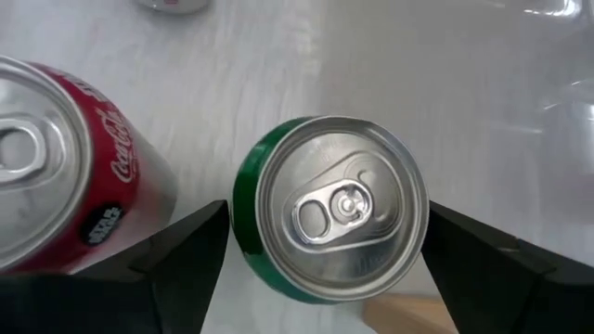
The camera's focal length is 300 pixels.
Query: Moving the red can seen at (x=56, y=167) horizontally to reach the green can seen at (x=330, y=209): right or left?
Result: right
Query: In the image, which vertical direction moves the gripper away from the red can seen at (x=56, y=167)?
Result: down
